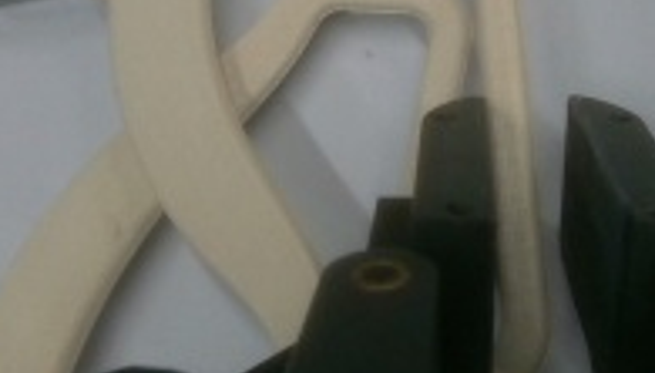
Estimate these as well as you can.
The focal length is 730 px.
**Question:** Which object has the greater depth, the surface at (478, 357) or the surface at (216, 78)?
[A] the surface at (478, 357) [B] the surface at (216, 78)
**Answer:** [B]

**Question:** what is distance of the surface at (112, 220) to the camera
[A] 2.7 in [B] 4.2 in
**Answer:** [B]

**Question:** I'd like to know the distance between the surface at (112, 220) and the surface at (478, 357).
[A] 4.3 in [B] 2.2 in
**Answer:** [B]

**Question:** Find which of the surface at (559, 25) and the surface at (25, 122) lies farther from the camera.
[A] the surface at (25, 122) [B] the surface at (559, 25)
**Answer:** [A]

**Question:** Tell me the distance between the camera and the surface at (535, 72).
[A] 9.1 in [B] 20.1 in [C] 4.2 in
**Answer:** [C]

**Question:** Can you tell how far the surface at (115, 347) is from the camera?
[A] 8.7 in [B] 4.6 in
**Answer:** [B]

